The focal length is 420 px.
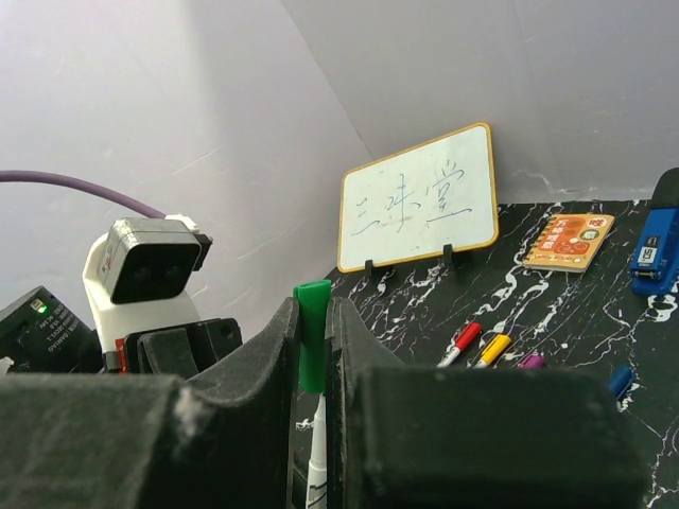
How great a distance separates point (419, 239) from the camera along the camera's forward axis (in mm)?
675

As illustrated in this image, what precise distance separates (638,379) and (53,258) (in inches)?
29.54

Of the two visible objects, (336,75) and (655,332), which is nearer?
(655,332)

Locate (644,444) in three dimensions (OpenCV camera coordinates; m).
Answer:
(0.237, 0.145, 0.321)

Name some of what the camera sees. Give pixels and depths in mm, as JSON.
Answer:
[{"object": "green pen cap", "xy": [312, 337], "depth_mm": 146}, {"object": "blue cap", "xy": [622, 380], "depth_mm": 360}]

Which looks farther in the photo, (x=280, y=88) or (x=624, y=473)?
(x=280, y=88)

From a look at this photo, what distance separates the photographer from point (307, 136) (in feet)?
2.752

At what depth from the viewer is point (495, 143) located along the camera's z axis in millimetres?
677

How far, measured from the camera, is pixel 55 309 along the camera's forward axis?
244 mm

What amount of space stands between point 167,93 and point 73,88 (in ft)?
0.440

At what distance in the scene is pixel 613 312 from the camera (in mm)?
428

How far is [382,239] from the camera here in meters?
0.725

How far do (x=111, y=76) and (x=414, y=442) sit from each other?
30.61 inches

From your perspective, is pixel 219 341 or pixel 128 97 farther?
pixel 128 97

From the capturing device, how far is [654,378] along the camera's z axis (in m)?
0.356

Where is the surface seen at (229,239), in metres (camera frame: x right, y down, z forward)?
(-0.204, -0.036, 0.772)

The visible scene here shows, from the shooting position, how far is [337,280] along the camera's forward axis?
2.668 ft

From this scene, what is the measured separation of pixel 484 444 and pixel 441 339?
523mm
